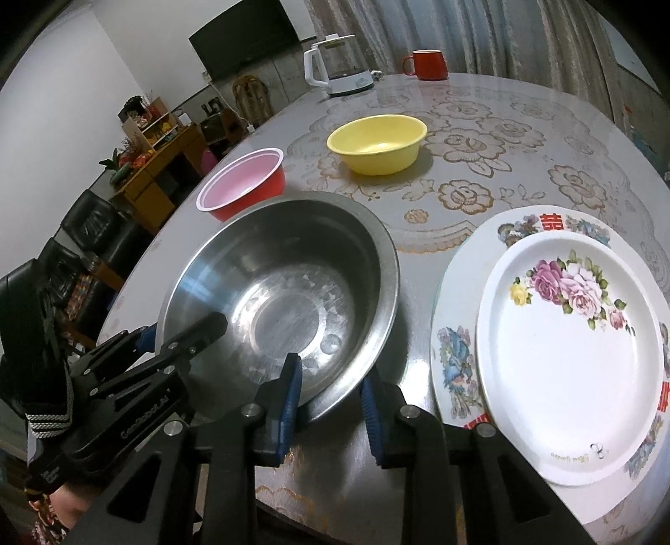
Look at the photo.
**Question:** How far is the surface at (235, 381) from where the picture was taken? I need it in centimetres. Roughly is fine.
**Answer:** About 17 centimetres.

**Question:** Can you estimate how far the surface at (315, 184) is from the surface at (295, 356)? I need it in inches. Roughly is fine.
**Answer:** About 9 inches.

